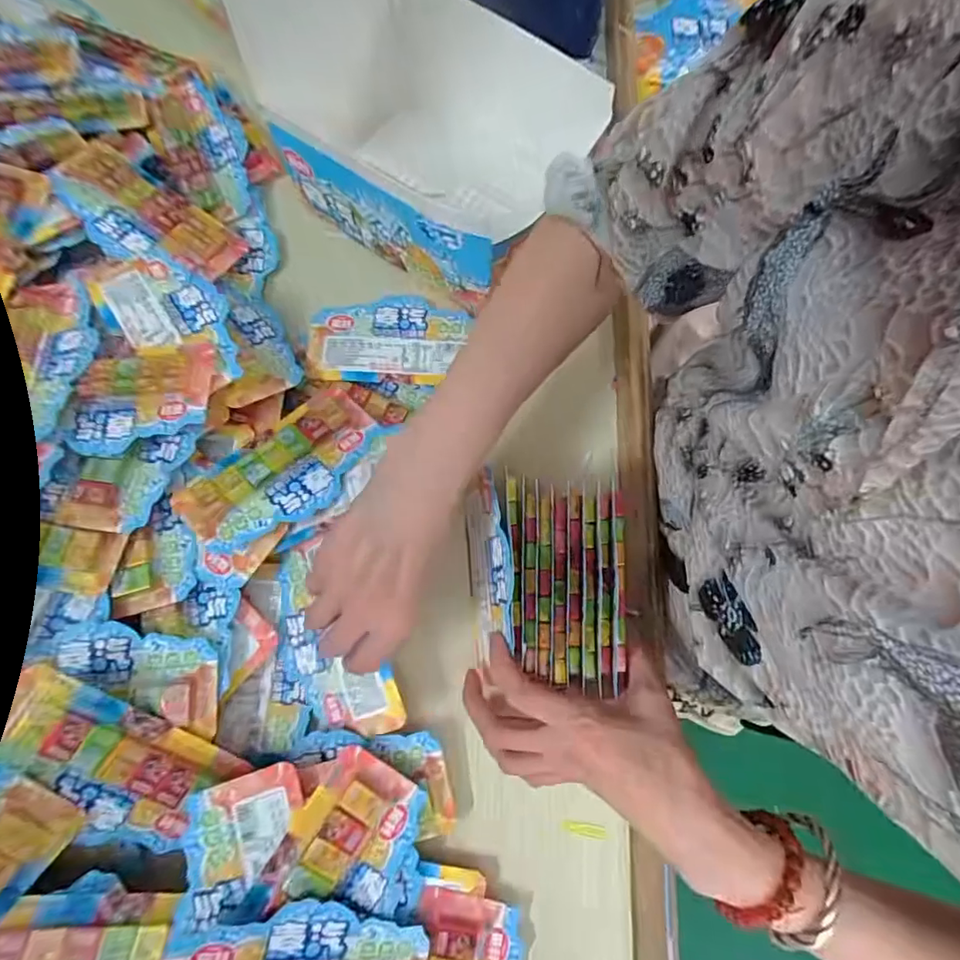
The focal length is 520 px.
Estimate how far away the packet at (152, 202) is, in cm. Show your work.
Endpoints: (74, 153), (233, 264)
Actual span ~ 15.7 cm
Span in the image = sqrt((233 - 74)**2 + (264 - 153)**2) = 194 px
Distance = focal length * actual span / span in the image = 520 * 15.7 / 194 = 42.1 cm
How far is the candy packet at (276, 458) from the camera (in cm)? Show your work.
Endpoints: (181, 520), (352, 399)
Actual span ~ 15.0 cm
Span in the image = sqrt((352 - 181)**2 + (520 - 399)**2) = 209 px
Distance = focal length * actual span / span in the image = 520 * 15.0 / 209 = 37.3 cm
